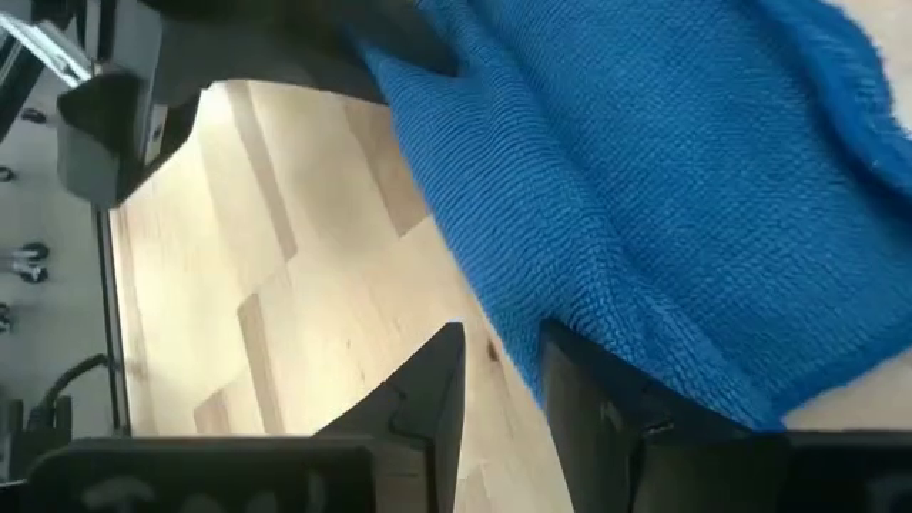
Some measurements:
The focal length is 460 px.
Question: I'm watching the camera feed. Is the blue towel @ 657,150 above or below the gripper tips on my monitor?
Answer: Above.

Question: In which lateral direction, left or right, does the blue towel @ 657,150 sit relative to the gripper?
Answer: Right.

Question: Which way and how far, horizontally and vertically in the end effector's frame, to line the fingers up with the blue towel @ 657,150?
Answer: 3.5 centimeters right; 4.2 centimeters up.

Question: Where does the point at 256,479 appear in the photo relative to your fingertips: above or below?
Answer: Below.

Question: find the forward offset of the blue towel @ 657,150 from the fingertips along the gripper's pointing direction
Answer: 1.0 centimeters.

